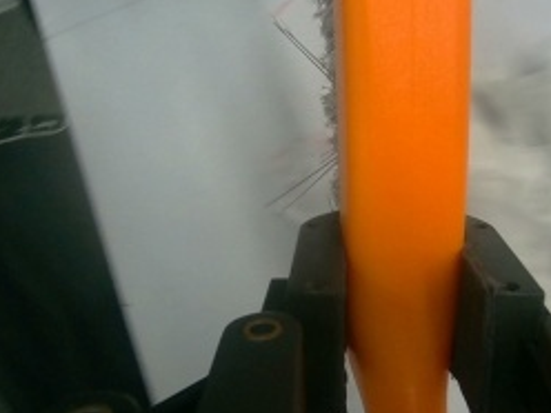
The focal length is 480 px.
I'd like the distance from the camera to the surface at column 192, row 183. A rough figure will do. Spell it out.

twenty-three centimetres

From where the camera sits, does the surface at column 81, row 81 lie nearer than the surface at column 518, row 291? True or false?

false

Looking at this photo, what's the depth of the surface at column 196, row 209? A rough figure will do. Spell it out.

twenty-two centimetres

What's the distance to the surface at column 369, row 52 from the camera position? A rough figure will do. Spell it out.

eight centimetres

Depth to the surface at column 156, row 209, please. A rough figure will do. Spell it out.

twenty-three centimetres

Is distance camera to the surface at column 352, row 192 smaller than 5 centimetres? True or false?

false

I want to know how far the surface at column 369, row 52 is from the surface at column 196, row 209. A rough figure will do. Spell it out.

sixteen centimetres

